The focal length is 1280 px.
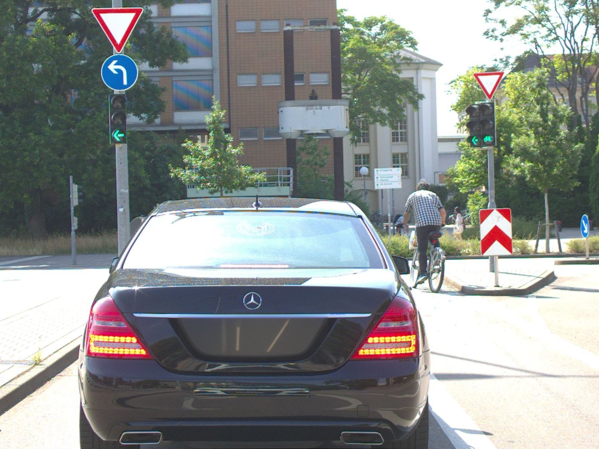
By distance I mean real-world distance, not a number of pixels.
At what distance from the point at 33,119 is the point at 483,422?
2096 inches

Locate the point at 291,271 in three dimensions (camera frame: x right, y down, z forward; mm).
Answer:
(-40, 233, 6438)

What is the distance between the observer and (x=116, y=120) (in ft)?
196

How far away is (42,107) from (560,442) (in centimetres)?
5452

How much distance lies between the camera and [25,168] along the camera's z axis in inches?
2299

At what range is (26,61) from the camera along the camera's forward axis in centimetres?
5713

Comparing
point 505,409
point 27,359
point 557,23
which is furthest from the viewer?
point 557,23

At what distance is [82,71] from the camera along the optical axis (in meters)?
60.8

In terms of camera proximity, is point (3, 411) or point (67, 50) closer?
point (3, 411)

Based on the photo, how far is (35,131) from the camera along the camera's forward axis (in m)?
59.1

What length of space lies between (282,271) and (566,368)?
19.6 ft

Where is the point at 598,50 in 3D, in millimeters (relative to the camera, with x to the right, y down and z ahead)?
(17645, -10195, 75771)

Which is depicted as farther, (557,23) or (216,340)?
(557,23)

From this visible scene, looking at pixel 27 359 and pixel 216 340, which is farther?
pixel 27 359

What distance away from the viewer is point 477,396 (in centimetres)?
1008

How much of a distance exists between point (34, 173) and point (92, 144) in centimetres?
313

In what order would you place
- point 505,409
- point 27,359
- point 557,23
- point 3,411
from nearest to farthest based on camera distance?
point 3,411 < point 505,409 < point 27,359 < point 557,23

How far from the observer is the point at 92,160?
198ft

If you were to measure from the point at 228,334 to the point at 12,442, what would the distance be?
2670 mm

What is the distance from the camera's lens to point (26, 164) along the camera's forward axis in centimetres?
5818

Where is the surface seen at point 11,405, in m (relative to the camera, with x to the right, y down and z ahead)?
(-2.03, 1.27, 9.05)

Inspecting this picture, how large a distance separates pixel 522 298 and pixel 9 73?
140 feet

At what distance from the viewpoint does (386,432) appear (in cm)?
607
